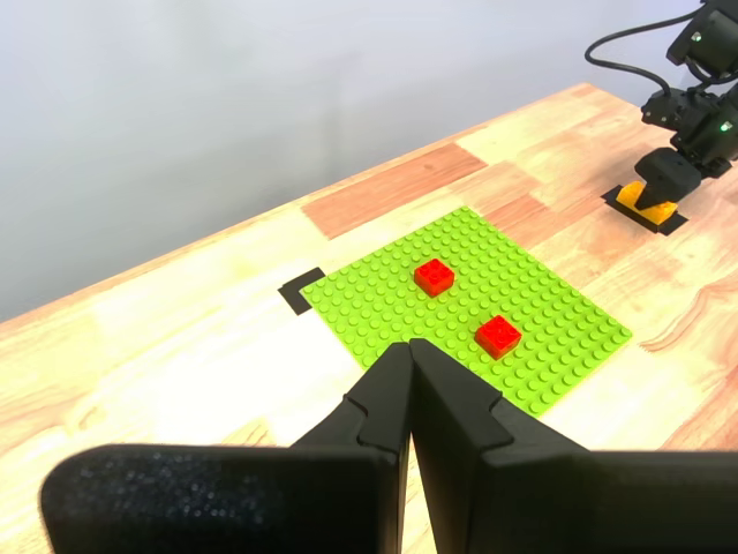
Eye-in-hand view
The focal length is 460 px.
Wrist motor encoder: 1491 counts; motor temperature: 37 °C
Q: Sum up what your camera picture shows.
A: A wooden tabletop with two red bricks on a green studded plate, a black robotic device by a yellow-orange piece, and my black gripper in the foreground.
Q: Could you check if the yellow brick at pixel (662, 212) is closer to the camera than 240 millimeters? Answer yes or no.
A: no
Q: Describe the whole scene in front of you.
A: I see a light wooden work surface with a green studded baseplate on it, holding two red toy bricks. At the upper right, a black robotic device with a cable is at a yellow-orange piece resting on a black patch. A plain pale grey wall or panel stands behind the surface, and my black gripper fills the bottom of the view.
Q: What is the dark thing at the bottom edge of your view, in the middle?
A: It is my own gripper, with its black fingers pointing into the scene.
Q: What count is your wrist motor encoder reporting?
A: 1491 counts
